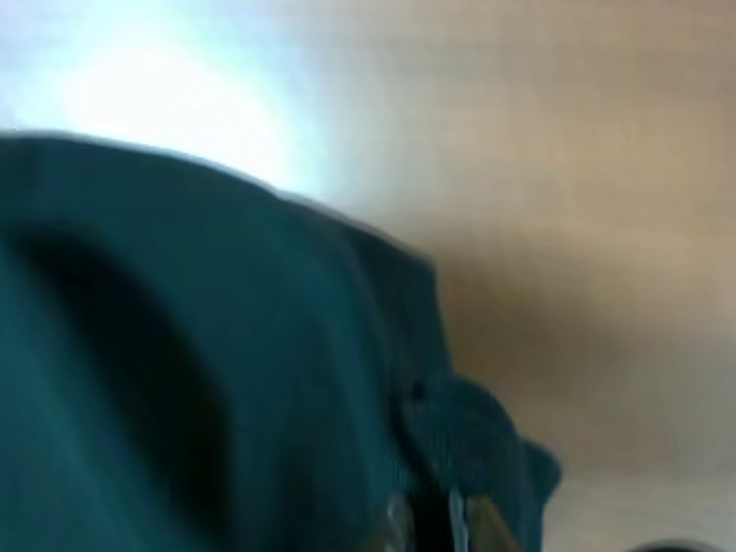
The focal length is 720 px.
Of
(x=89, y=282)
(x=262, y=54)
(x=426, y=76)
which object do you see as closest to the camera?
(x=89, y=282)

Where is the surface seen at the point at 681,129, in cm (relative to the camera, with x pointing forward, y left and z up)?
(30.7, -14.1, 6.6)

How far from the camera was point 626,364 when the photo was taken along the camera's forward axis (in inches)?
12.20

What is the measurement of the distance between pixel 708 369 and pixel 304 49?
248 millimetres

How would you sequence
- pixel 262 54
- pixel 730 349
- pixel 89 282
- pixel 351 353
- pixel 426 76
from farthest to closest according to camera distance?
pixel 262 54 → pixel 426 76 → pixel 730 349 → pixel 89 282 → pixel 351 353

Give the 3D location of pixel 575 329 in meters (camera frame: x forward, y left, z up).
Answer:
(0.318, -0.094, -0.024)

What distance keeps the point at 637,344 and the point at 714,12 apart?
15.4cm

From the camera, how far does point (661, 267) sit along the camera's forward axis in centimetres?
30.7

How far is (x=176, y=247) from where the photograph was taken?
9.53 inches

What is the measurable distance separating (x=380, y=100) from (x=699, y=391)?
0.661ft

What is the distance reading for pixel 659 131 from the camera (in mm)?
310

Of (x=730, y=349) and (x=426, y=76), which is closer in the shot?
(x=730, y=349)

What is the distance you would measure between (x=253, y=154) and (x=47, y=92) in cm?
13.4

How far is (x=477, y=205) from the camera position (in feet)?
1.102

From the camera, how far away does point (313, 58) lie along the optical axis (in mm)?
367

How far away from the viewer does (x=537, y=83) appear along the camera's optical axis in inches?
12.97

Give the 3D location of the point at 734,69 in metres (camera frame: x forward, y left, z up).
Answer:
(0.301, -0.163, 0.092)

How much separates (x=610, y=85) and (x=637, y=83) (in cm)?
1.2

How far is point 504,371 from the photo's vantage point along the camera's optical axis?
0.327 metres

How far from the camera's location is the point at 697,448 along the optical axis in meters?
0.298

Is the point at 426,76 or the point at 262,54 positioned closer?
the point at 426,76

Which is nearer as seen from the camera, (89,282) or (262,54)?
(89,282)

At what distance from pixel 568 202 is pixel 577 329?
58mm
